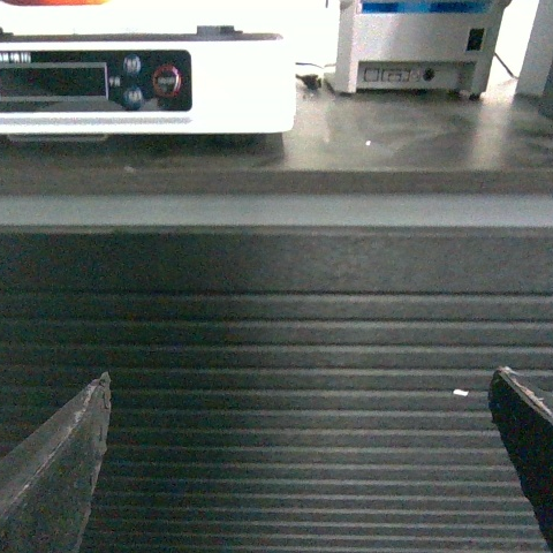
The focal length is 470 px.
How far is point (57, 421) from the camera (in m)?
0.084
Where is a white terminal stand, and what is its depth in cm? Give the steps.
Pixel: (408, 45)
Edge pixels: (339, 42), (494, 49)
Size in the image = √((494 − 339)² + (49 − 42)²) = 155 px
True size ≈ 17.1 cm
Distance = focal length × true size / size in the image = 470 × 17.1 / 155 = 51.9 cm
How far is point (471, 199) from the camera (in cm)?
29.4
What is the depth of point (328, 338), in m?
0.342
